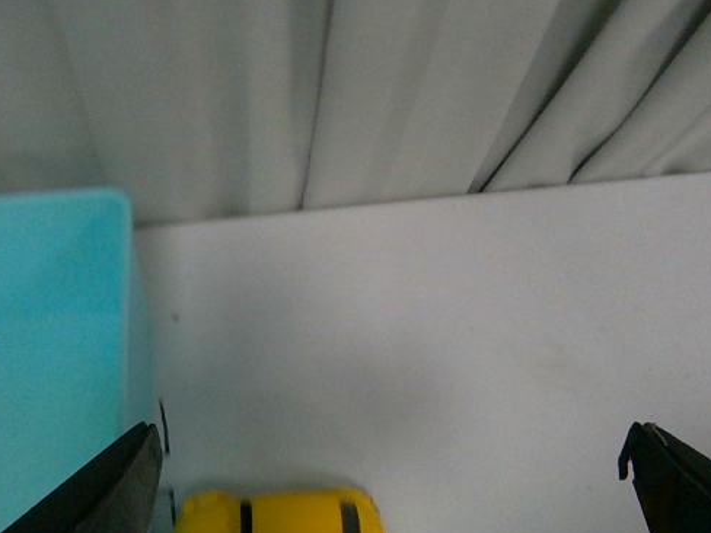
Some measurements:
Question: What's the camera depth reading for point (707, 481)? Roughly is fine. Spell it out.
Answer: eight centimetres

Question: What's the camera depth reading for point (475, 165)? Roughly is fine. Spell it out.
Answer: forty-three centimetres

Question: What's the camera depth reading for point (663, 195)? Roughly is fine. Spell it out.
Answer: fifty centimetres

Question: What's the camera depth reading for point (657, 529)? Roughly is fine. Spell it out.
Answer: nine centimetres

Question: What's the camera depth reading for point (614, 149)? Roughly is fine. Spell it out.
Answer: forty-five centimetres

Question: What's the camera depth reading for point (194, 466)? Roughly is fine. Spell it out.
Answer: thirty-one centimetres

